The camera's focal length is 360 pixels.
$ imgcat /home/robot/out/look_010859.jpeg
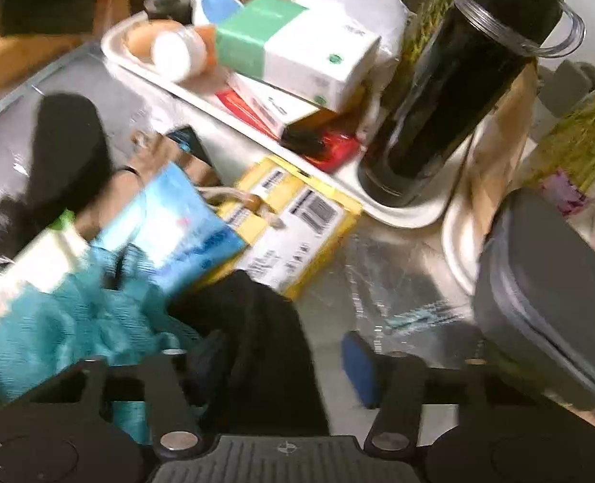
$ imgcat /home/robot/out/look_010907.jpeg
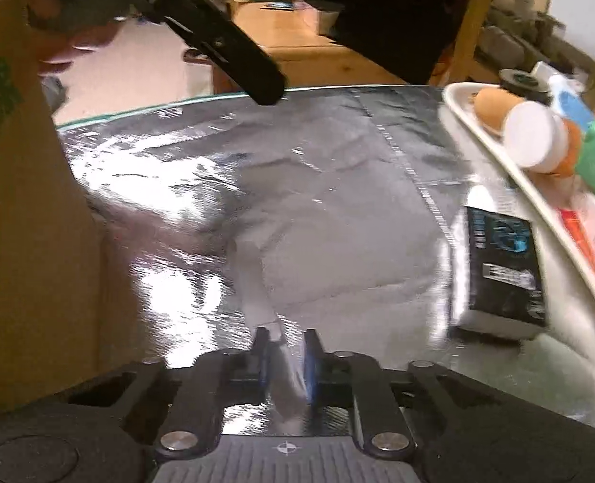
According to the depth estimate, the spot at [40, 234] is 123 millimeters from the camera.
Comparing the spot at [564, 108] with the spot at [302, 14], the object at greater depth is the spot at [302, 14].
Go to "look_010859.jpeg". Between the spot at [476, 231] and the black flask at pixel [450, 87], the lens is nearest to the black flask at pixel [450, 87].
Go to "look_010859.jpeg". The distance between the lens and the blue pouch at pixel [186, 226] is 220 millimeters.
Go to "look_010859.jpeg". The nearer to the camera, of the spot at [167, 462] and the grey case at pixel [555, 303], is the spot at [167, 462].
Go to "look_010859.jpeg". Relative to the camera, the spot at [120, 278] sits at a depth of 157 millimeters.
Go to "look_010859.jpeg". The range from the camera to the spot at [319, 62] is 266 millimeters.
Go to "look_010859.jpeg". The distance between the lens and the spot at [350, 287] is 282 millimeters.
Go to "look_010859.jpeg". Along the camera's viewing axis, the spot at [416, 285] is 295 millimeters out.
